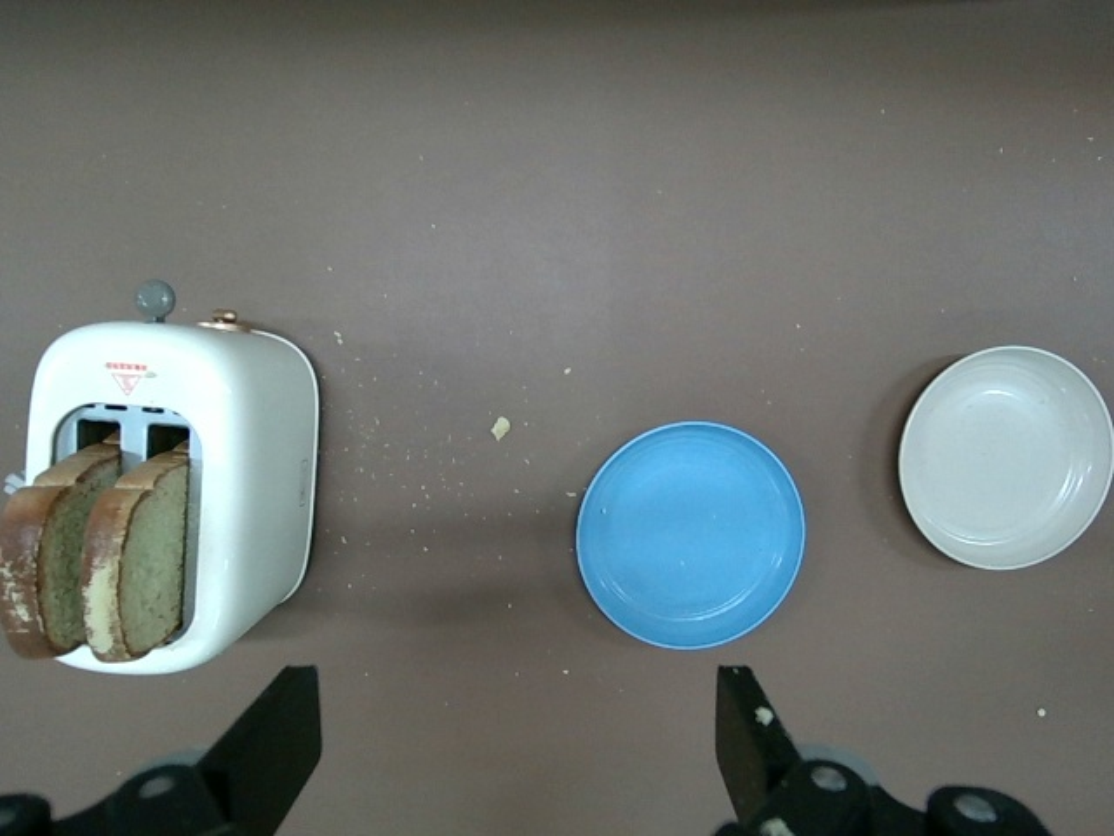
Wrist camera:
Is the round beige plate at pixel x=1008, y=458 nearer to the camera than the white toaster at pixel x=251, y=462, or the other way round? It looks like the white toaster is nearer.
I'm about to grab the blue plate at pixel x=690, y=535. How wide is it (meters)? About 0.199 meters across.
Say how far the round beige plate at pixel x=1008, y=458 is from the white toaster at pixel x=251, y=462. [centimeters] Close to 62.5 centimeters.
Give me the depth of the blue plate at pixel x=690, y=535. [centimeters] Looks like 59.4 centimeters.
